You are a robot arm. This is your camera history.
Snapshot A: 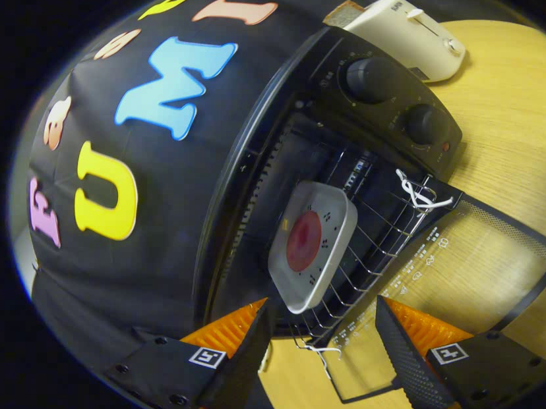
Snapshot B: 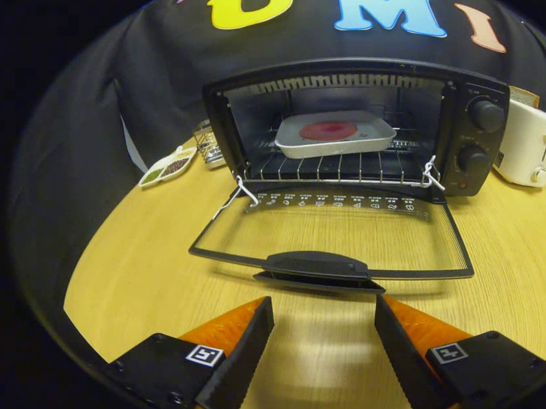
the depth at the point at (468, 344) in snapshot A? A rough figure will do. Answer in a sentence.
Seen from the camera, the point at (468, 344) in snapshot A lies at a depth of 39 mm.
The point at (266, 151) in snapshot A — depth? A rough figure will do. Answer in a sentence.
The point at (266, 151) in snapshot A is at a depth of 123 mm.
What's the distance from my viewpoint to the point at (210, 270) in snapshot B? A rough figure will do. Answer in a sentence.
From the lens, the point at (210, 270) in snapshot B is about 216 mm away.
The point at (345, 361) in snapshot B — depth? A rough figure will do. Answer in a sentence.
In camera coordinates, the point at (345, 361) in snapshot B has a depth of 108 mm.
